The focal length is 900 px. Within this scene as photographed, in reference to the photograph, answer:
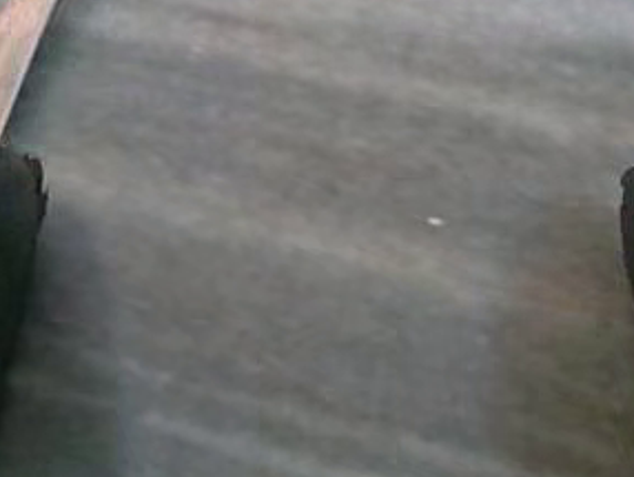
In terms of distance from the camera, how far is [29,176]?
3.69 inches

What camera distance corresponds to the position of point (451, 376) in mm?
96

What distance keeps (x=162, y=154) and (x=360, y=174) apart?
0.082 feet

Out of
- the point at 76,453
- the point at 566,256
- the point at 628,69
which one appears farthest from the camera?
the point at 628,69

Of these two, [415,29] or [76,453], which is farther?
[415,29]

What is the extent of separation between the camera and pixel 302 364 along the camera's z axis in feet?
0.31

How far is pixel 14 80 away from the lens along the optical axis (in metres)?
0.11

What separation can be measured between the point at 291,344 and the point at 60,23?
0.197ft

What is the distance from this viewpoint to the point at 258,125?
11.5 centimetres

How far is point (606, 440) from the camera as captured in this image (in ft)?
0.31

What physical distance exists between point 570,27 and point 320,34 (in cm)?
3.8

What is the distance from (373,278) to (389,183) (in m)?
0.01

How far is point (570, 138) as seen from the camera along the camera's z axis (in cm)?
11.9

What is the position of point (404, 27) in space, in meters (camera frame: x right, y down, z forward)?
(0.013, -0.031, 0.129)

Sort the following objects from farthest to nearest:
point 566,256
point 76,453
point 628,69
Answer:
point 628,69 → point 566,256 → point 76,453

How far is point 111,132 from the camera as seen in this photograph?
11.2 centimetres

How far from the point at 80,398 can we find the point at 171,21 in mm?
59

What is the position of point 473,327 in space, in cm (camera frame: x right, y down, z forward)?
(1.7, 0.9, 10.0)

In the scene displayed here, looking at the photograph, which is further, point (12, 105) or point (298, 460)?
point (12, 105)

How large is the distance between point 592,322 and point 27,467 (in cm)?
6.2

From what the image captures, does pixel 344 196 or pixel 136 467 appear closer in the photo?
pixel 136 467

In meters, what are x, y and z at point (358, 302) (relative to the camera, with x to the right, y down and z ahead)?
(0.004, 0.007, 0.101)

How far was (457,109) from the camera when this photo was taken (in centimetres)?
12.0
